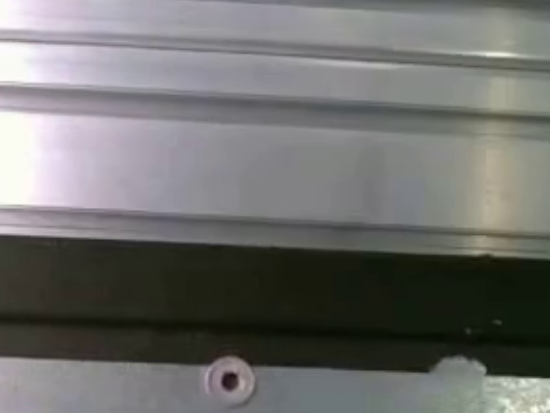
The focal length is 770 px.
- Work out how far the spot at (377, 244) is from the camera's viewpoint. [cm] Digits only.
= 25.6
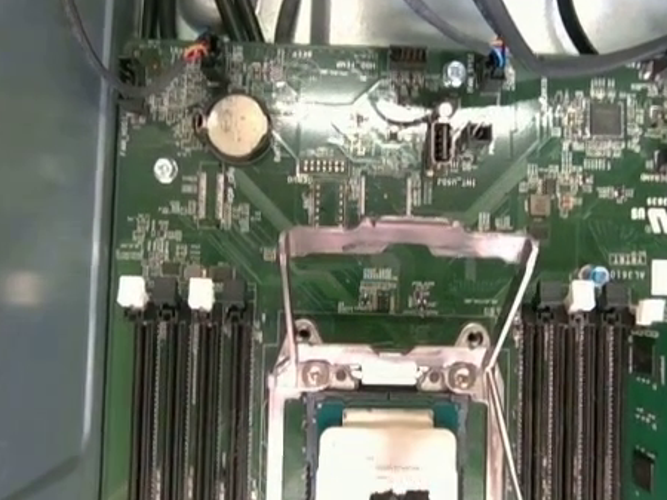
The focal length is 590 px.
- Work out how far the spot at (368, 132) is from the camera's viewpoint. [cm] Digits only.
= 19.6
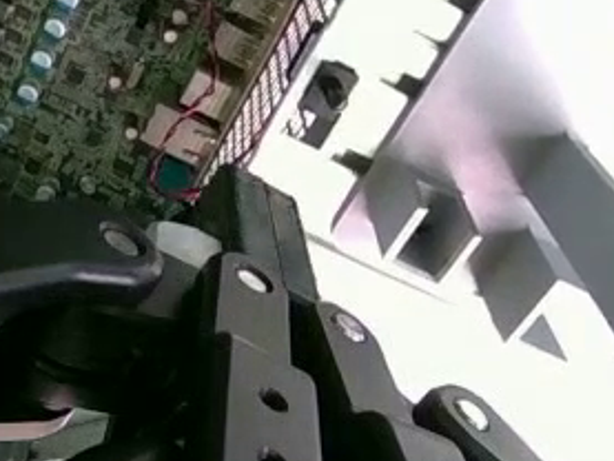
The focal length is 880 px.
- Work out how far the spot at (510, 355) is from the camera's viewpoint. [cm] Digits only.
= 45.2
